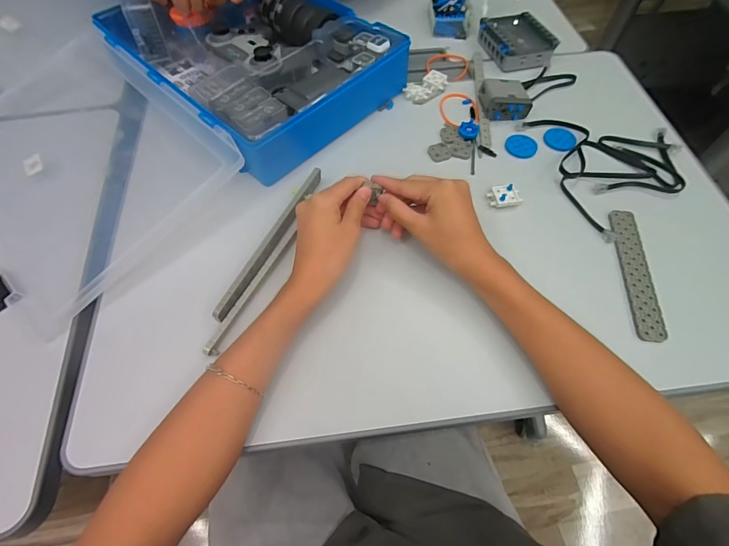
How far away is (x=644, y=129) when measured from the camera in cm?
48.4

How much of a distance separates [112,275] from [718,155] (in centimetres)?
108.0

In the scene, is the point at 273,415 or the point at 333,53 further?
the point at 333,53

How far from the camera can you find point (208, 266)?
0.41 m

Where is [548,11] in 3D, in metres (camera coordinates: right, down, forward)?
(0.304, -0.432, 0.616)

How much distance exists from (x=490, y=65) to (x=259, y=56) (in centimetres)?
33.6

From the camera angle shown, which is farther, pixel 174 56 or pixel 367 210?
pixel 174 56

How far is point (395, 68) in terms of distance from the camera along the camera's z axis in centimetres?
48.4

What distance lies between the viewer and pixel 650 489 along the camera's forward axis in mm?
266

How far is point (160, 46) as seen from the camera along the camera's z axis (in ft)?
1.71

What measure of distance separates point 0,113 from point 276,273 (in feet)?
1.51

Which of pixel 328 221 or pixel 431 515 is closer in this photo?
pixel 328 221

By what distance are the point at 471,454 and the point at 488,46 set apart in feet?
1.89

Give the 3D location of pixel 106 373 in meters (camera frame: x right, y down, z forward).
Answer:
(-0.236, 0.092, 0.345)

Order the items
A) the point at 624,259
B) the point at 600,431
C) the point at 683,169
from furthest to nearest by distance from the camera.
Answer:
the point at 683,169 > the point at 624,259 > the point at 600,431

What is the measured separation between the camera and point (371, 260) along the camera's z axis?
1.276 ft

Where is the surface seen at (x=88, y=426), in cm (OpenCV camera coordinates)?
(-23.7, 13.2, 32.3)

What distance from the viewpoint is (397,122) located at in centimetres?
49.5

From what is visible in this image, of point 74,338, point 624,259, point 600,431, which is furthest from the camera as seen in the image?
point 624,259

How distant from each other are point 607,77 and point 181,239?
0.60 meters

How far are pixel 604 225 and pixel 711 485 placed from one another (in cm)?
25.4

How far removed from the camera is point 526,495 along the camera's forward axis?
820mm

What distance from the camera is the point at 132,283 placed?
14.59 inches
